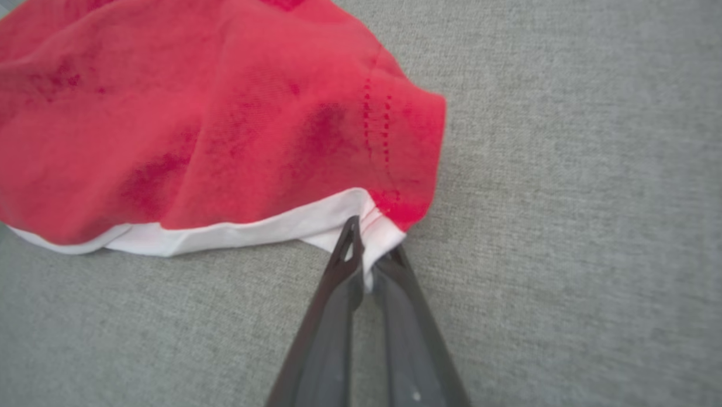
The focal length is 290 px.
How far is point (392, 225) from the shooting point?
84mm

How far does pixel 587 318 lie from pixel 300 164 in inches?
3.57

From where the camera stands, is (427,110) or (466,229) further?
(466,229)

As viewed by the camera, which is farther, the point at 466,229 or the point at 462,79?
the point at 462,79

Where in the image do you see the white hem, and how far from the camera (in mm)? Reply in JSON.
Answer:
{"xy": [233, 233], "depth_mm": 105}

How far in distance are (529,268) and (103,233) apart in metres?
0.17

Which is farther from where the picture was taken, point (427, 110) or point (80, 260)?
point (80, 260)

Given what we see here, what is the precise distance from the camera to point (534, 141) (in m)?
0.10

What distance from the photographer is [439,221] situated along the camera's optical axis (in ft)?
0.32

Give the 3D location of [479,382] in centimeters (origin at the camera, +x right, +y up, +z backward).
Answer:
(3.3, -5.0, -8.0)

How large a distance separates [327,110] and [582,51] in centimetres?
10.9

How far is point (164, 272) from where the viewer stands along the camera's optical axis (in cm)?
12.4

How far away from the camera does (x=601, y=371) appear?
0.07 m

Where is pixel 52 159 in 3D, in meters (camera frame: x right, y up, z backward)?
(-0.138, 0.020, -0.120)

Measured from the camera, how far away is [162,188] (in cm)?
11.0

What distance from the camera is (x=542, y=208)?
9.1cm

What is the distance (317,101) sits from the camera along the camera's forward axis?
72 mm

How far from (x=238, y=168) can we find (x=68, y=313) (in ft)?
0.43
